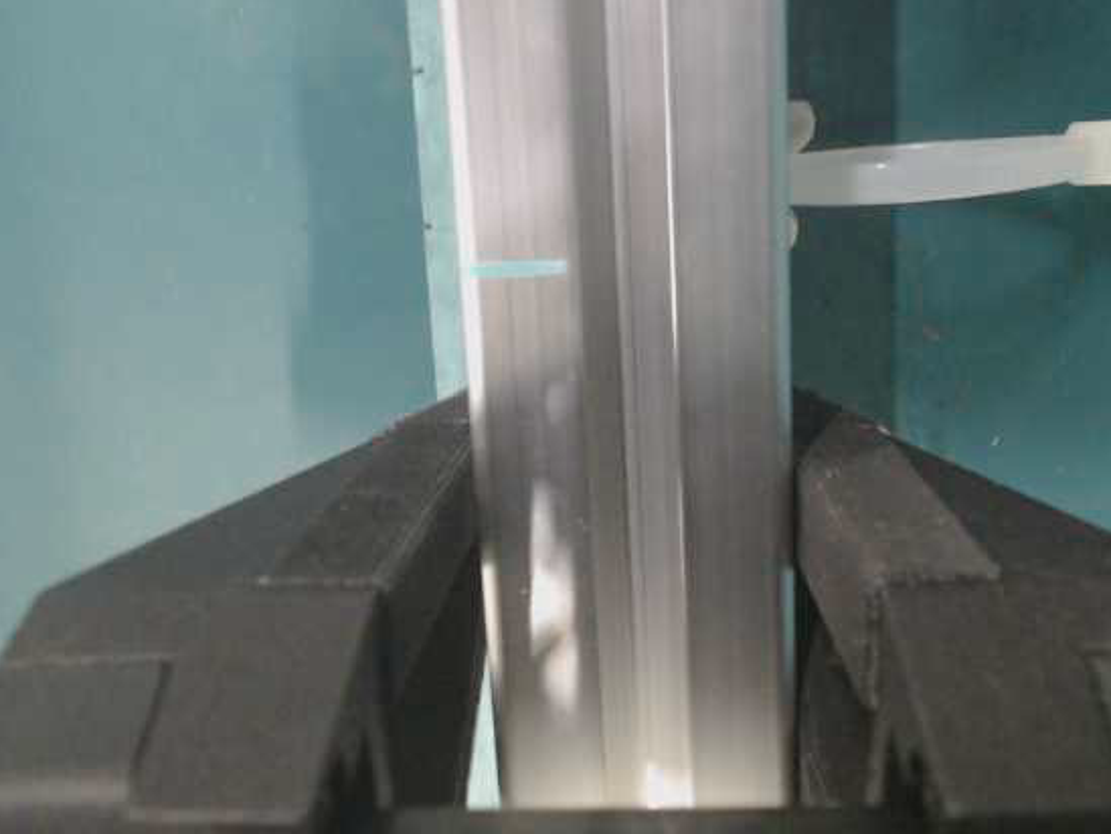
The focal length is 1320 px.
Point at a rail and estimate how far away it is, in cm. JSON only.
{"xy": [610, 108], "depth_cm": 11.3}
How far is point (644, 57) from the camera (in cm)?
11.2
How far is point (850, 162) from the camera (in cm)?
15.5
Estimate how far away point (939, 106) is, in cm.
16.7
